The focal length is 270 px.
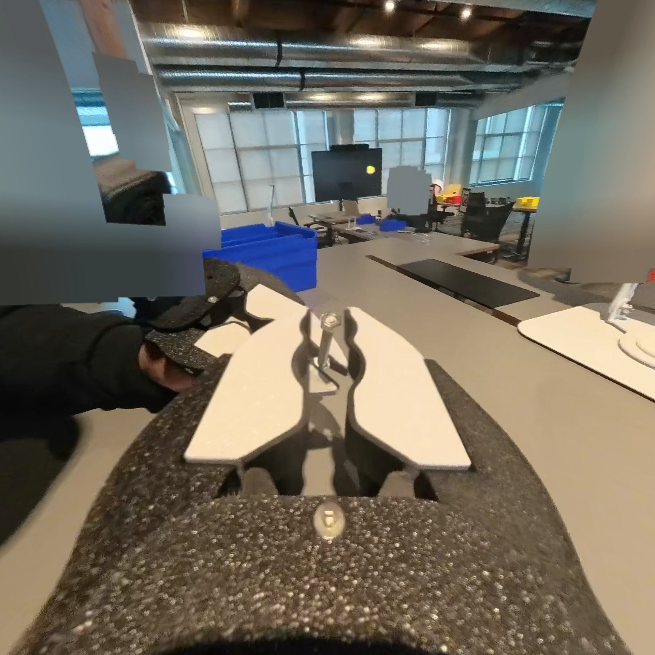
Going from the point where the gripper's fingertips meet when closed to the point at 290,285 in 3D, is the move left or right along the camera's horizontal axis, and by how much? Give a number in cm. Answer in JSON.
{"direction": "left", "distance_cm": 6.6}

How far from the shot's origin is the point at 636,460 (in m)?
0.181

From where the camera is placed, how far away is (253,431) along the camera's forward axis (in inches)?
2.66

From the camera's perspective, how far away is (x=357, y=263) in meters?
0.641

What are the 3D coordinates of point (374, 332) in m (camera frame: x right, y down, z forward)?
(0.018, 0.002, 0.105)

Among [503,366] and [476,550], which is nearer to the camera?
[476,550]

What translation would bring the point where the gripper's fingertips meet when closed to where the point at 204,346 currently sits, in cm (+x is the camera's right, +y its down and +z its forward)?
(-7.7, 2.2, 2.9)

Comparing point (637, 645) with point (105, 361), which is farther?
point (105, 361)

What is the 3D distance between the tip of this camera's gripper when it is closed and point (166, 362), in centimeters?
14.1

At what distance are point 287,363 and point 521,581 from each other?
0.069 metres

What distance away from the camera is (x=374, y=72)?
4604 mm

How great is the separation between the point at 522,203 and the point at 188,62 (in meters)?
4.940

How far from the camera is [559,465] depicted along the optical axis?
0.182m

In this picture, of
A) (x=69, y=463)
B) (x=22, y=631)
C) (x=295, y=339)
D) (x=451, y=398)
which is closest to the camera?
(x=451, y=398)

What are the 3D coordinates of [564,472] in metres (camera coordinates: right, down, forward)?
(0.153, 0.094, 0.177)

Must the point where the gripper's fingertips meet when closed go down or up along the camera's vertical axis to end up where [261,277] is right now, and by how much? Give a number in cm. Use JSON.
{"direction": "up", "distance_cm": 2.7}

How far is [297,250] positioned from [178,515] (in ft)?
1.461

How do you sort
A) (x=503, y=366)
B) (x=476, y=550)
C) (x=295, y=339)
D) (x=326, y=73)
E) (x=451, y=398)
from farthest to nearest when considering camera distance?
(x=326, y=73), (x=503, y=366), (x=295, y=339), (x=451, y=398), (x=476, y=550)

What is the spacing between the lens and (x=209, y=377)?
0.083 metres

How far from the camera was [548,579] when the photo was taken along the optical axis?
4.5cm

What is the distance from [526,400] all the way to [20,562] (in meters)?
0.361

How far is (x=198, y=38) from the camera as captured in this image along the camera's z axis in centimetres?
332.0

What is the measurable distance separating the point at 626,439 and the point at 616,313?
0.194m

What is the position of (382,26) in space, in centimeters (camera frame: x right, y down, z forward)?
(78.9, -434.2, 395.8)

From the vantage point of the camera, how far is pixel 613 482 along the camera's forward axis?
170 mm

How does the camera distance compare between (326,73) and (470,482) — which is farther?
(326,73)
